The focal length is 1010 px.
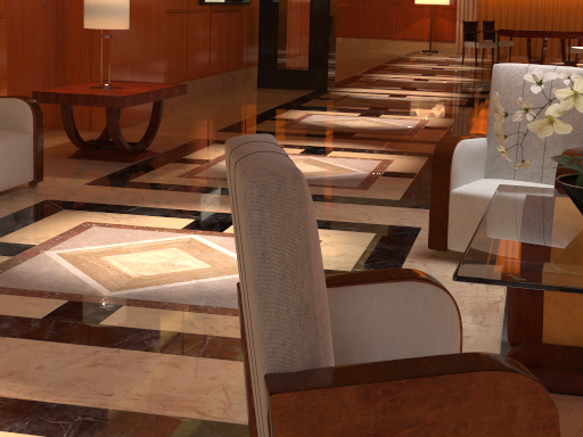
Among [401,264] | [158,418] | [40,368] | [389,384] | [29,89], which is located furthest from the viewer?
[29,89]

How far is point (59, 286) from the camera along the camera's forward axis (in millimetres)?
4482

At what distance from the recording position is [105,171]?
723 cm

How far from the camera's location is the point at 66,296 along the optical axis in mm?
4341

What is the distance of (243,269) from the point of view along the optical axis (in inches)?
86.6

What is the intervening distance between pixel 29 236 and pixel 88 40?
4.06 m

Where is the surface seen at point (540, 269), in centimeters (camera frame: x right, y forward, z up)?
(75, 304, -15)

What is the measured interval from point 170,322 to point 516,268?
5.04ft

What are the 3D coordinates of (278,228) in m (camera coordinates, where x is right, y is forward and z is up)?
(-0.02, 1.90, -0.02)

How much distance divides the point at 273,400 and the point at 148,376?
1688 millimetres

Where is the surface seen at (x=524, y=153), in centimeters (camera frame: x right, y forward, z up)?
(120, 513, 33)

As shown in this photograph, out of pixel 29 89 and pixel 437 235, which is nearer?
pixel 437 235

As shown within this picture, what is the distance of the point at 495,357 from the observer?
78.3 inches

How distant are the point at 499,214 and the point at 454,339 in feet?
4.29

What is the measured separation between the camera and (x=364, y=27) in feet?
81.2

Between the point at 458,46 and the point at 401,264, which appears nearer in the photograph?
the point at 401,264

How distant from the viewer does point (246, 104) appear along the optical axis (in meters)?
11.7

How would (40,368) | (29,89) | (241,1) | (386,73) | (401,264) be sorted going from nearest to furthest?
1. (40,368)
2. (401,264)
3. (29,89)
4. (241,1)
5. (386,73)

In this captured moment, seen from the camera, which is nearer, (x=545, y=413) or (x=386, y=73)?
(x=545, y=413)

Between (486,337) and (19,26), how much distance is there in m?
5.81

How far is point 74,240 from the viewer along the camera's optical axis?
17.3ft

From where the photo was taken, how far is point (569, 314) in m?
3.39

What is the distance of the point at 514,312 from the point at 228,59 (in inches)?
390
